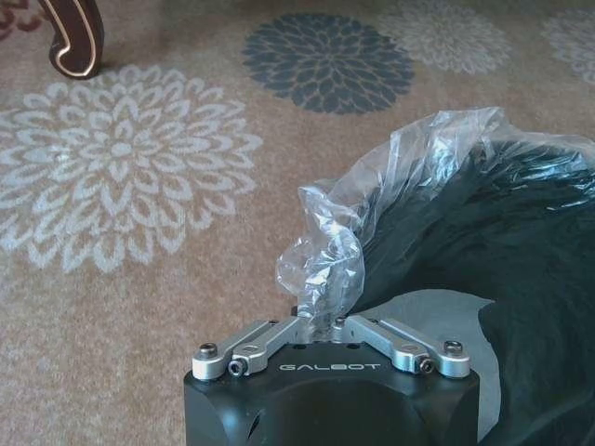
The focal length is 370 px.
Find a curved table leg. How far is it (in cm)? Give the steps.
Pixel: (77, 45)
Edge pixels: (53, 41), (102, 32)
Size in the image = √((102 − 53)² + (41 − 32)²) = 50 px
True size ≈ 8.6 cm
Depth = focal length × true size / size in the image = 370 × 8.6 / 50 = 63.6 cm
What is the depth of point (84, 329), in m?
0.438
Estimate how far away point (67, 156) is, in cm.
57.6
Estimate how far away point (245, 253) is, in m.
0.518
